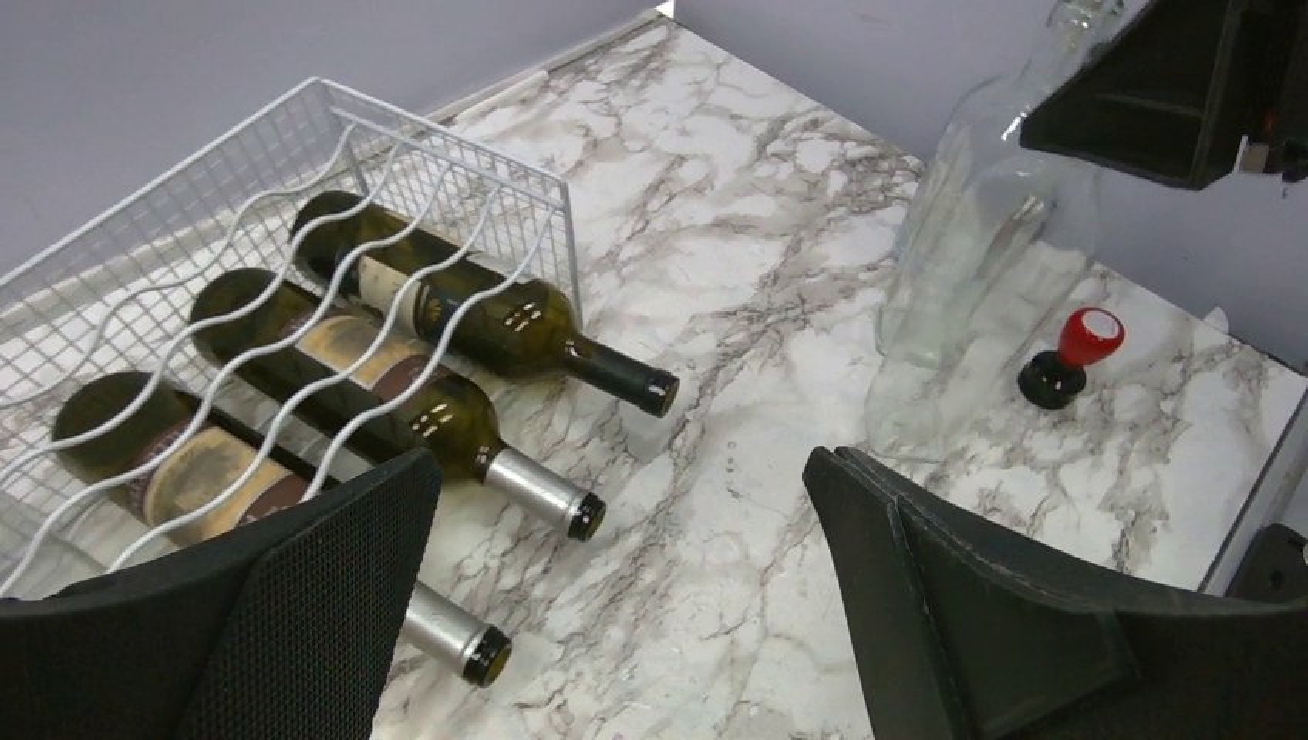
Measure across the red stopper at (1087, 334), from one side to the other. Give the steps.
Actual size: about 3.5 cm
Edges: (1076, 312), (1100, 359)
Apparent size = sqrt((1100 - 1076)^2 + (359 - 312)^2) = 53 px
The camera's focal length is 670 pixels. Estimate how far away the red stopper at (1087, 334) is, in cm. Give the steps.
Distance from the camera = focal length * actual size / apparent size = 670 * 3.5 / 53 = 44.2 cm
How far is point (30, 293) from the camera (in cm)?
52.0
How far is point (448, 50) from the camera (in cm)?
64.7
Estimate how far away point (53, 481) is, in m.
0.428
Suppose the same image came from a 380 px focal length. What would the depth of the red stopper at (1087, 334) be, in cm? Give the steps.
Distance from the camera = focal length * actual size / apparent size = 380 * 3.5 / 53 = 25.1 cm
